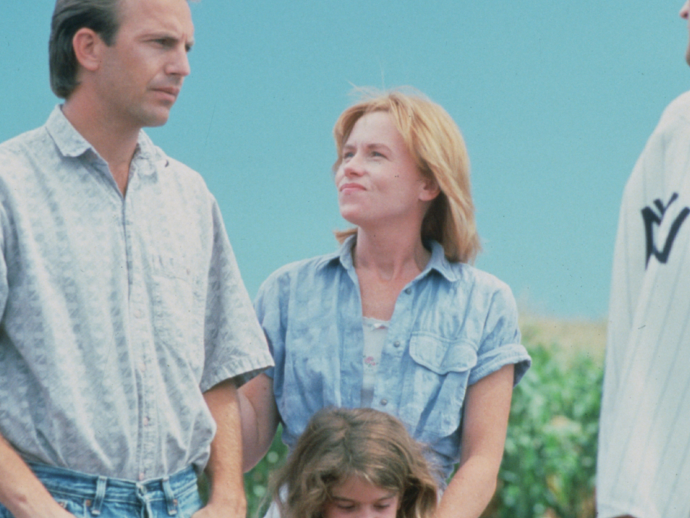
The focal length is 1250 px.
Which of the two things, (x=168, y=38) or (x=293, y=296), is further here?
(x=293, y=296)

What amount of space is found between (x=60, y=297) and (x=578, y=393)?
6.53 meters

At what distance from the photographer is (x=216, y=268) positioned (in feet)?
9.00

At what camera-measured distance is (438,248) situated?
9.78 ft

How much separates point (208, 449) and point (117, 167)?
61cm

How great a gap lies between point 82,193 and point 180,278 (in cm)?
26

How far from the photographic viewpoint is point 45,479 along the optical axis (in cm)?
232

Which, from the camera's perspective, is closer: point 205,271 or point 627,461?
point 627,461

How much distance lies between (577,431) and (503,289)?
5502 millimetres

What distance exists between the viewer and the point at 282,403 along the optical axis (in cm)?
290

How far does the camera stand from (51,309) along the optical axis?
2.32 m

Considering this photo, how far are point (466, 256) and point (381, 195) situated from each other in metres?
0.30

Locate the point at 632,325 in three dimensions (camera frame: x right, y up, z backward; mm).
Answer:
(466, -107, -2006)

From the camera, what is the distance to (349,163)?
2882 mm

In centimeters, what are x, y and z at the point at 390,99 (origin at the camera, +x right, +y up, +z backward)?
(11, 38, -295)

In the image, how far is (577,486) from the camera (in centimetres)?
841

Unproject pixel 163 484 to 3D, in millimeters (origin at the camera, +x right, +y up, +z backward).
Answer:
(-351, -437, -2428)

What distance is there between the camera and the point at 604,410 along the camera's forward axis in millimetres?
2002

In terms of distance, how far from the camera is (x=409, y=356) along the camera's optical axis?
2810 millimetres

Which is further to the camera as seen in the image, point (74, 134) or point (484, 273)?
point (484, 273)

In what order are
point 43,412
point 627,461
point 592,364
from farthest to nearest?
point 592,364, point 43,412, point 627,461

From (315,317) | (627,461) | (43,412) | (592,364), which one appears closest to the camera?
(627,461)

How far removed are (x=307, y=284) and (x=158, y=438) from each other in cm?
67
